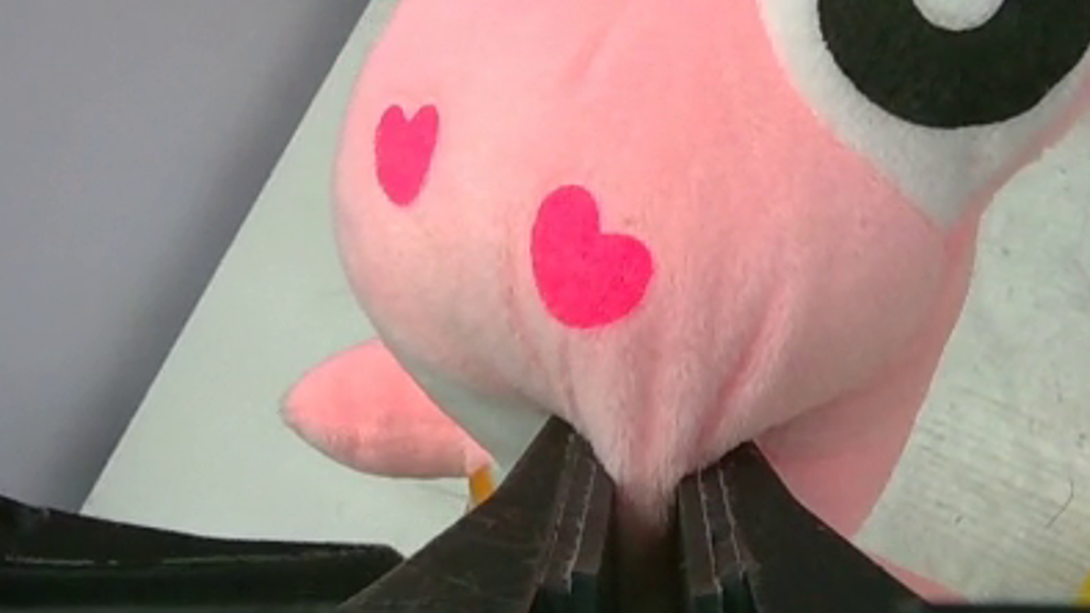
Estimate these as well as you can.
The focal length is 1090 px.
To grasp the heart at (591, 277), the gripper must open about 0.010 m.
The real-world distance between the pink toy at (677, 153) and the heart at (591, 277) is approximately 0.016 m.
